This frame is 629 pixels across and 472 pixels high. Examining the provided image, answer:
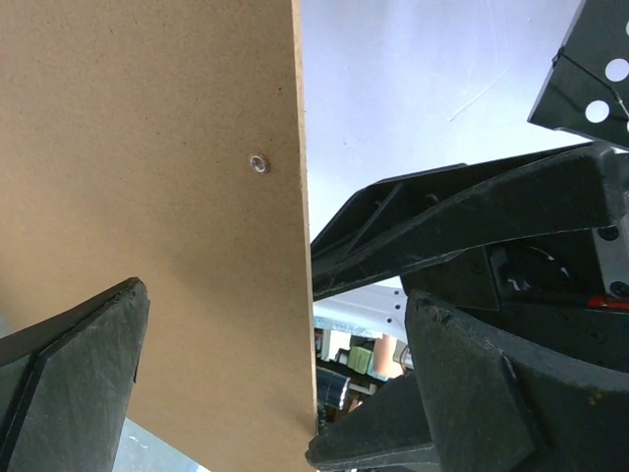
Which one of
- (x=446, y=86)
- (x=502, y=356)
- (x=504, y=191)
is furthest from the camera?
(x=446, y=86)

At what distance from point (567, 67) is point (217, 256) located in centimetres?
45.1

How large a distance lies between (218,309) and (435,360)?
3.18 inches

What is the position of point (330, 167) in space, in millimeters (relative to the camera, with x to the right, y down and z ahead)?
(30, -132, 826)

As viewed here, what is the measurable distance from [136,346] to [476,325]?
0.098m

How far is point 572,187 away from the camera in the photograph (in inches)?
4.85

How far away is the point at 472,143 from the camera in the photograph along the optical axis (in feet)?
2.360

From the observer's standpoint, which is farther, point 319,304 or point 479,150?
point 479,150

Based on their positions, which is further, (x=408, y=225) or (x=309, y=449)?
(x=309, y=449)

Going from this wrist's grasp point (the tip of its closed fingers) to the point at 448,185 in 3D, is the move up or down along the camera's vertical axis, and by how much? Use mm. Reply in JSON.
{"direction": "up", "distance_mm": 38}

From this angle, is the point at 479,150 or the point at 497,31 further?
the point at 479,150

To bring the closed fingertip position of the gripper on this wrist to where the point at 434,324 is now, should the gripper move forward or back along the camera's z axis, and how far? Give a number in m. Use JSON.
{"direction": "back", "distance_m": 0.028}

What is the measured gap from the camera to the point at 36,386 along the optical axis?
7.5cm

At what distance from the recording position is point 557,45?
614 mm

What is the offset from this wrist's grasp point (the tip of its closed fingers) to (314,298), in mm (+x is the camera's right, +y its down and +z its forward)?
(13, 4, 8)

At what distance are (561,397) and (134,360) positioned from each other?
111 millimetres

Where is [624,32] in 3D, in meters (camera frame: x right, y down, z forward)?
(0.312, -0.205, 0.446)

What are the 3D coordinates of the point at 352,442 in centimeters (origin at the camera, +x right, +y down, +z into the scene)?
(1.5, 8.4, 17.3)

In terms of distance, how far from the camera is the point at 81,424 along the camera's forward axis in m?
0.092

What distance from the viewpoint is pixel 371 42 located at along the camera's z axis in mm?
681

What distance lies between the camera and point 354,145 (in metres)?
0.785

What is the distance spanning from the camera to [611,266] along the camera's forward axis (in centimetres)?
14.2

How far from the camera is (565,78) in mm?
445

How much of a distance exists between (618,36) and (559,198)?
0.439m

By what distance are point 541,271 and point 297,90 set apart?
0.408 ft

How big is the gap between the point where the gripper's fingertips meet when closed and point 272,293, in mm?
13

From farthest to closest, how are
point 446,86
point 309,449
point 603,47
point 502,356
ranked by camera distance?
1. point 446,86
2. point 603,47
3. point 309,449
4. point 502,356
